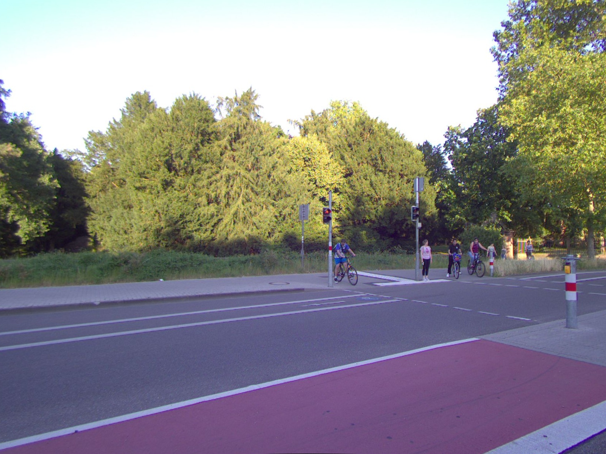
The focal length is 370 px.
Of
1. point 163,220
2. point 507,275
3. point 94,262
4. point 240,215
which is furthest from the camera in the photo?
point 240,215

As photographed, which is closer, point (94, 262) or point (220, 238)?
point (94, 262)

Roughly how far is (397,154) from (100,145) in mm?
31998

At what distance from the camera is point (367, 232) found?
38458 millimetres

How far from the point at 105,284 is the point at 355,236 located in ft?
89.9

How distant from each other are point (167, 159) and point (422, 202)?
24940 millimetres

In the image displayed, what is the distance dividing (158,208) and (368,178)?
20537 millimetres

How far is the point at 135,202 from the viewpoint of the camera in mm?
33214

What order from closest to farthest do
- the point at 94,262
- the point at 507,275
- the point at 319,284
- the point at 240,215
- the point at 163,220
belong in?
the point at 319,284, the point at 94,262, the point at 507,275, the point at 163,220, the point at 240,215

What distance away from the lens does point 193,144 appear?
118ft

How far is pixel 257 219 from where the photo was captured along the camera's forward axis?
33.6 m

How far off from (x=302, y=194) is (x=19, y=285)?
23483 mm

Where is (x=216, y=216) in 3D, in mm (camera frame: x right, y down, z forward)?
(-8128, -934, 35308)

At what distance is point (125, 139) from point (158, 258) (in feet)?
87.0

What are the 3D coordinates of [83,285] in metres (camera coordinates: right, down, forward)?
(-7.32, 1.89, 12.65)

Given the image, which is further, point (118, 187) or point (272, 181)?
point (118, 187)

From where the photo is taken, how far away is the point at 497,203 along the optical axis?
48.2 meters

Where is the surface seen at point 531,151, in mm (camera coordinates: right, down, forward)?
(15458, -4900, 24787)

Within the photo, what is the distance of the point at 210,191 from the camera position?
34.2m

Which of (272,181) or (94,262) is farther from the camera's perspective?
(272,181)

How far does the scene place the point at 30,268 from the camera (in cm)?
1366

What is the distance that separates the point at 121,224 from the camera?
32.8m

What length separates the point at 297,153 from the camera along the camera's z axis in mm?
39655
